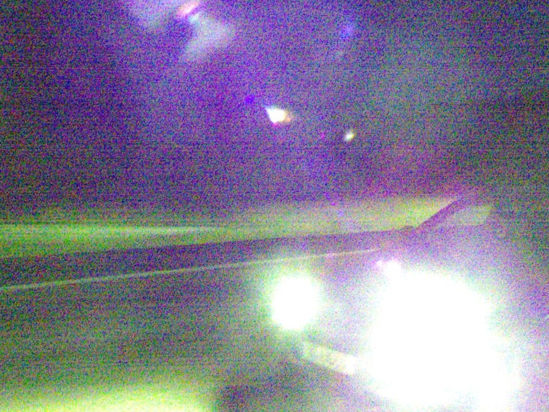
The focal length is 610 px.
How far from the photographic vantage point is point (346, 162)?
1703 inches

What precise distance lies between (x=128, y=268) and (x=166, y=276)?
952 mm

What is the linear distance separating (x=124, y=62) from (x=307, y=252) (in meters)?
19.4

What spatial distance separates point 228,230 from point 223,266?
4701 mm

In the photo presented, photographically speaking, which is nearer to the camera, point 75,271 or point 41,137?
point 75,271

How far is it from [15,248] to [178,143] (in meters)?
25.6

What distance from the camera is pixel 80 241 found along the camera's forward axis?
12.7m

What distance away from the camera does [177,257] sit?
1134 cm

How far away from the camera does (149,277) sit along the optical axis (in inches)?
364

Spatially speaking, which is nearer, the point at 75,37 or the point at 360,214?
the point at 360,214

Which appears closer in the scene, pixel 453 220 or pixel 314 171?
pixel 453 220

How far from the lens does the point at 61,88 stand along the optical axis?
28.0 m

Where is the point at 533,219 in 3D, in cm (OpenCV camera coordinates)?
(255, 12, 592)

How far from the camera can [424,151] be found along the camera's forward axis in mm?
44676

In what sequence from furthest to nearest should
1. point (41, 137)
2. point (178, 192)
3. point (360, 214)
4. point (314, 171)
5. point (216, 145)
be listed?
point (314, 171) > point (216, 145) > point (178, 192) > point (41, 137) > point (360, 214)

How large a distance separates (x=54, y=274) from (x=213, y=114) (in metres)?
29.0

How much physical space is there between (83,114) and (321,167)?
18.2 m

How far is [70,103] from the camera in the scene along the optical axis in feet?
88.6

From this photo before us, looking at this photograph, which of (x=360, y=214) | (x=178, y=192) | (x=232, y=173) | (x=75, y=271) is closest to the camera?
(x=75, y=271)

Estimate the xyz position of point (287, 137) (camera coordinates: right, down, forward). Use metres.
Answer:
(0.80, -3.97, 36.93)

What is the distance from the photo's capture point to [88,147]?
2667cm

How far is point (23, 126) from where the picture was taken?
25.8 meters

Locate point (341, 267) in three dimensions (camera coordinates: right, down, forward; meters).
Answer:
(1.13, 0.98, 10.24)
